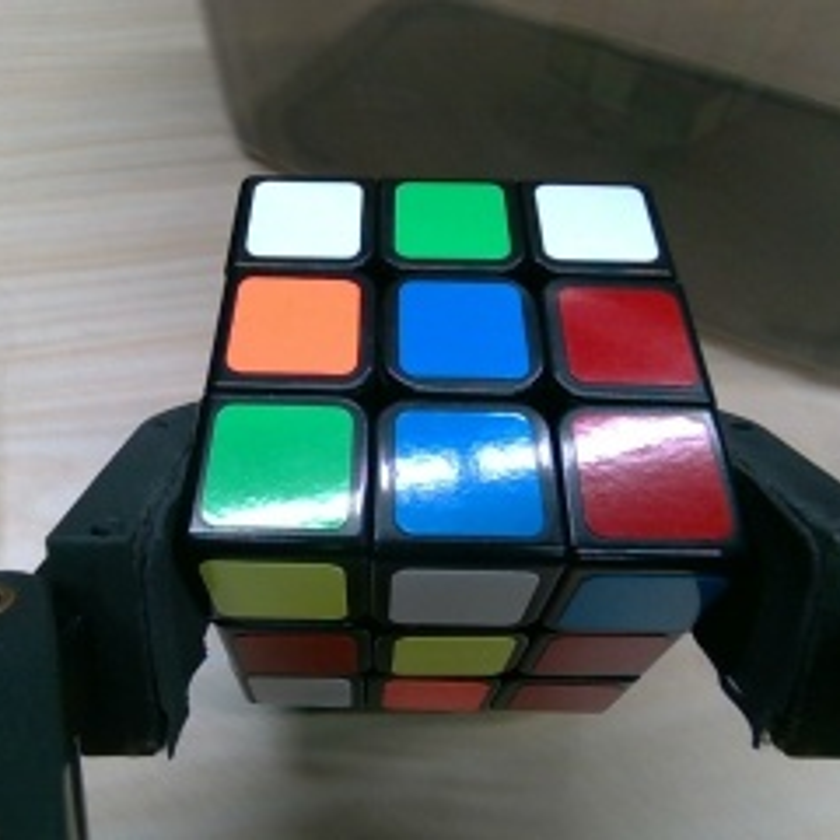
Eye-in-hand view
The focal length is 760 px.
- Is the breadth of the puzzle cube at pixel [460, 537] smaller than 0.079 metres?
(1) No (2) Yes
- (2)
